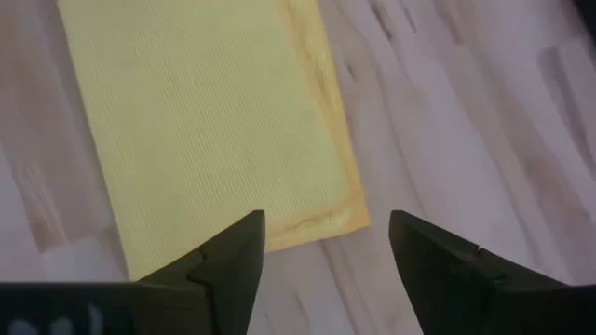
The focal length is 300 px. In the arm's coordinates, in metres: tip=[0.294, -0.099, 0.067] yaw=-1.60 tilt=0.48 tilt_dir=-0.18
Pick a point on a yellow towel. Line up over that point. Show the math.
Yellow towel: pixel (206, 74)
Spot straight below the gripper: (305, 214)
Gap right in the image ≈ -0.065 m
Gap up in the image ≈ 0.090 m
Image right, in the arm's axes = (cos(yaw), sin(yaw)) = (cos(-1.60), sin(-1.60)) = (-0.029, -1.000)
Image up, in the arm's axes = (-sin(yaw), cos(yaw)) = (1.000, -0.029)
Move = gap right × image right + gap up × image up = -0.065 × (-0.029, -1.000) + 0.090 × (1.000, -0.029) = (0.092, 0.062) m
New position = tip + move = (0.294, -0.099) + (0.092, 0.062) = (0.386, -0.037) m
Length of the move = √(0.092² + 0.062²) = 0.111 m
Lined up before the move (within 0.02 m)? 0.111 ≥ 0.02, so no
